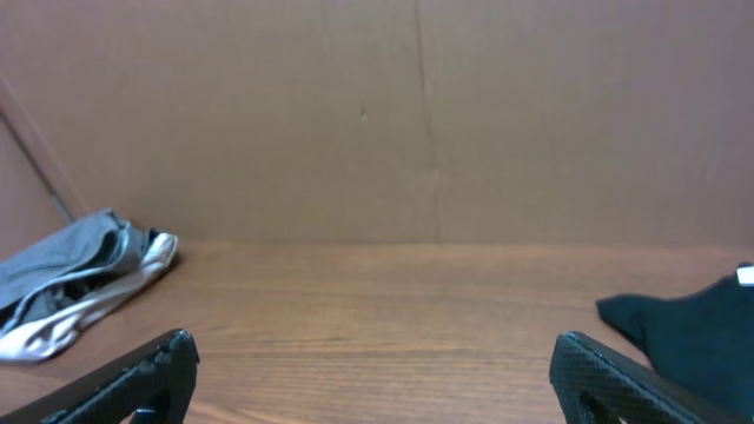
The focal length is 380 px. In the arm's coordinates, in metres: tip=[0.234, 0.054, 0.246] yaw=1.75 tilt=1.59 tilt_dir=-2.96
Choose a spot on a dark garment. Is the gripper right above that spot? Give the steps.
Dark garment: at (692, 331)
Where the gripper would land: below the image
Offset right in the image ≈ 0.290 m
Offset up in the image ≈ 0.232 m
Image right, in the arm's axes = (cos(yaw), sin(yaw)) = (cos(1.75), sin(1.75)) = (-0.178, 0.984)
Image up, in the arm's axes = (-sin(yaw), cos(yaw)) = (-0.984, -0.178)
Move = offset right × image right + offset up × image up = 0.290 × (-0.178, 0.984) + 0.232 × (-0.984, -0.178) = (-0.280, 0.244) m
Goal = tip + move = (0.234, 0.054) + (-0.280, 0.244) = (-0.046, 0.298) m
Distance to move = √((-0.280)² + 0.244²) = 0.371 m
Lined up (within 0.02 m)? 0.371 ≥ 0.02, so no
